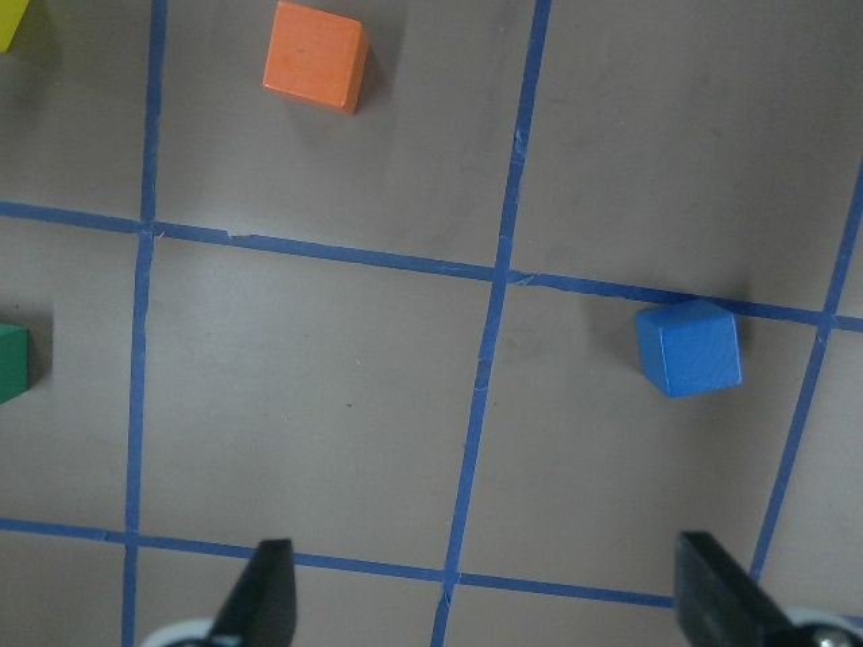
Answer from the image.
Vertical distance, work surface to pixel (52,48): 0.0 centimeters
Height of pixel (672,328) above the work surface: 4.8 centimeters
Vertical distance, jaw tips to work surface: 29.2 centimeters
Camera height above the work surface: 43.6 centimeters
